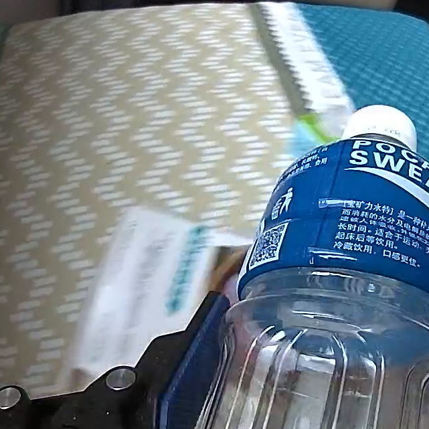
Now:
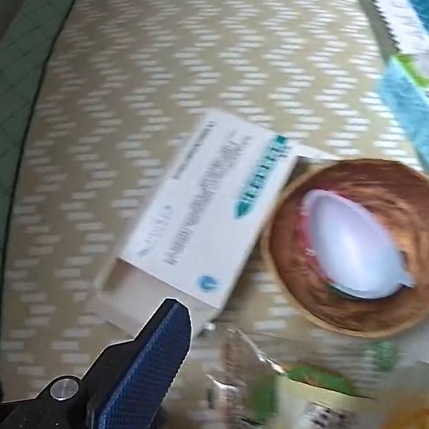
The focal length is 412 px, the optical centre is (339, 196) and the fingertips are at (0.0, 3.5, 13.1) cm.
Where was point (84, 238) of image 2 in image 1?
[39, 346]
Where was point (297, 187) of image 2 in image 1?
[221, 275]
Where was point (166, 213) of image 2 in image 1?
[108, 319]
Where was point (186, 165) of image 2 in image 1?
[117, 270]
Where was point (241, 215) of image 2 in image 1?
[175, 312]
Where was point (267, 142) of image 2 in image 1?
[187, 235]
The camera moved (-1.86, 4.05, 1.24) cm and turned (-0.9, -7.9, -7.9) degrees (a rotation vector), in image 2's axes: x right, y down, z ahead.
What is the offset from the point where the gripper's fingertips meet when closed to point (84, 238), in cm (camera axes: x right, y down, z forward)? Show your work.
In image 1: (39, 346)
Lens distortion: too large to triangulate
Estimated depth ≈ 20.4 cm
Right of the camera ≈ -14.7 cm
Down from the camera ≈ 2.4 cm
Offset = (right, down, depth) − fingertips = (-14.7, 2.4, 20.4) − (0.0, 3.5, 13.1) = (-14.7, -1.1, 7.3) cm
Between the fingers? no
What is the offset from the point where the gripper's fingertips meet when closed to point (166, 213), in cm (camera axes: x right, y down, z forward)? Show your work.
In image 1: (108, 319)
Lens distortion: too large to triangulate
Estimated depth ≈ 20.2 cm
Right of the camera ≈ -9.0 cm
Down from the camera ≈ 0.9 cm
Offset = (right, down, depth) − fingertips = (-9.0, 0.9, 20.2) − (0.0, 3.5, 13.1) = (-9.0, -2.6, 7.1) cm
Between the fingers? no
